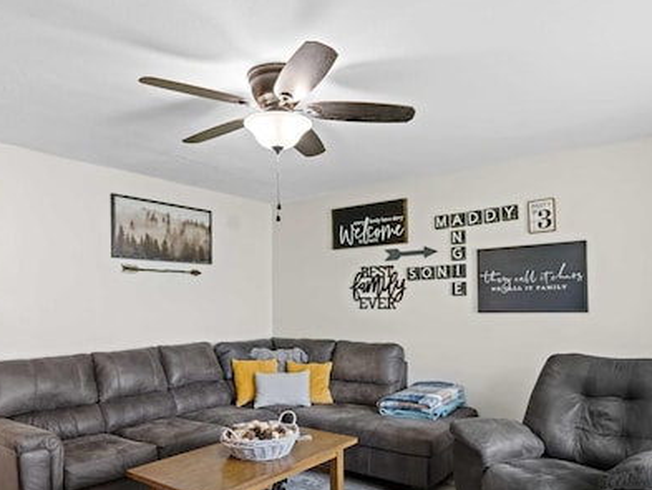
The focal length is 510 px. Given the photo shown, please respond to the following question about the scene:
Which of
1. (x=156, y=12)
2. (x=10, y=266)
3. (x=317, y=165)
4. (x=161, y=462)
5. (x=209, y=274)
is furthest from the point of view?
(x=209, y=274)

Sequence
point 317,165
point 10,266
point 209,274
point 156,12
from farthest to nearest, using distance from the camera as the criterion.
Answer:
point 209,274 → point 317,165 → point 10,266 → point 156,12

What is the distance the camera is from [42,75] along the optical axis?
8.11 ft

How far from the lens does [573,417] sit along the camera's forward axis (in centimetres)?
293

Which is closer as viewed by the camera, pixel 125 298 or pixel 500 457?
pixel 500 457

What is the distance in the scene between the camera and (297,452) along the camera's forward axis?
273 cm

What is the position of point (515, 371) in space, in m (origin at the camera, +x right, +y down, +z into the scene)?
(1.46, 0.99, 3.96)

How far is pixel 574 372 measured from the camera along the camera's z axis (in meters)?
3.03

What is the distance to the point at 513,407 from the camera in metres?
3.93

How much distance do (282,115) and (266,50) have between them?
27 cm

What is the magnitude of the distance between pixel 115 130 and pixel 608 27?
2.68m

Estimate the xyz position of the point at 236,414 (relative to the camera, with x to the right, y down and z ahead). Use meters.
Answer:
(-0.71, 1.33, 3.84)

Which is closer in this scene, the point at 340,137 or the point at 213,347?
the point at 340,137

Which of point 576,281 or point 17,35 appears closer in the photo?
point 17,35

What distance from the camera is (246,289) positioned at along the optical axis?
5.28 metres

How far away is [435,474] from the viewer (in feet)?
10.9

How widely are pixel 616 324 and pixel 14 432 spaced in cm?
383

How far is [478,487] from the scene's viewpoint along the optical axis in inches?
105

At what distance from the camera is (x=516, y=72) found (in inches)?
103

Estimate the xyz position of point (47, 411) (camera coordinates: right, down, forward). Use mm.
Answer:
(-1838, 1092, 3145)

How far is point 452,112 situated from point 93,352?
302 centimetres

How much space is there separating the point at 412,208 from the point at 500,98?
177 centimetres

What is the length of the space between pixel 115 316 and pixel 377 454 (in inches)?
92.7
